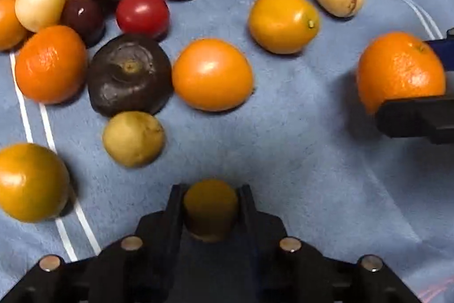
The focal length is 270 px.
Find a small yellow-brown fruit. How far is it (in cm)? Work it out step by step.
Position in the image: (211, 210)
Endpoints: (209, 178), (213, 242)
Size in the image = sqrt((213 - 209)**2 + (242 - 178)**2) = 64 px
True size ~ 2.7 cm
Distance = focal length * true size / size in the image = 270 * 2.7 / 64 = 11.4 cm
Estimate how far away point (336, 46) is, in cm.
16.0
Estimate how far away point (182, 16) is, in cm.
16.5
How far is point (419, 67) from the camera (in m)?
0.087
